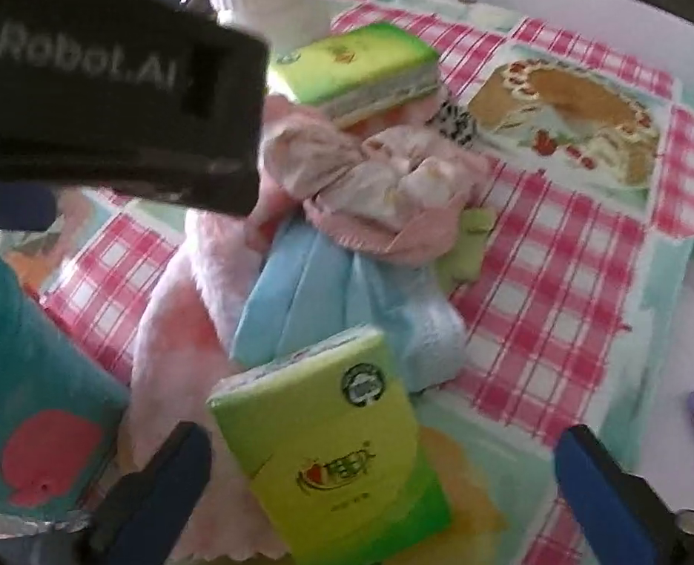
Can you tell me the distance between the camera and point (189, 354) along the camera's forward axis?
14.6cm

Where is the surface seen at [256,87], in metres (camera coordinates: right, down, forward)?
(-0.012, -0.025, 0.055)

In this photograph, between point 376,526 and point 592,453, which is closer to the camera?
point 592,453

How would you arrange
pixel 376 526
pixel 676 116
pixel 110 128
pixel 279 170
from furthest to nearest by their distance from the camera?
1. pixel 676 116
2. pixel 279 170
3. pixel 376 526
4. pixel 110 128

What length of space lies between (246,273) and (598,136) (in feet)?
0.672

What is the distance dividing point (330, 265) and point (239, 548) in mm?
95

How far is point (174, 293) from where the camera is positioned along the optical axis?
15.2cm

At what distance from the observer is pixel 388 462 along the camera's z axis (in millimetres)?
107

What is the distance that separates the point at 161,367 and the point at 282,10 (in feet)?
0.504

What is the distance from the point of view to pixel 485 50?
26.5 centimetres

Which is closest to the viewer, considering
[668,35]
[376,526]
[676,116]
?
[376,526]

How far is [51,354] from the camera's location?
0.119 meters

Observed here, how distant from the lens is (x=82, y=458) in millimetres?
141

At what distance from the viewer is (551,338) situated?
6.37 inches

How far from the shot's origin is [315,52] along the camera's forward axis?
175 mm

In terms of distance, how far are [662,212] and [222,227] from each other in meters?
0.203

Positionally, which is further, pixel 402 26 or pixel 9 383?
pixel 402 26

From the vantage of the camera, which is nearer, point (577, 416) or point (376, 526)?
point (376, 526)

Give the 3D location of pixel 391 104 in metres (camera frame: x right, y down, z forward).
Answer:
(0.017, -0.071, 0.171)

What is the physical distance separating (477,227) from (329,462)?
124mm

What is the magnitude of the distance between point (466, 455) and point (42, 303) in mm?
214

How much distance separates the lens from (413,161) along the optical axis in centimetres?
16.4

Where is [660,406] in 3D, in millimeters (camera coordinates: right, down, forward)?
(118, 46, 138)
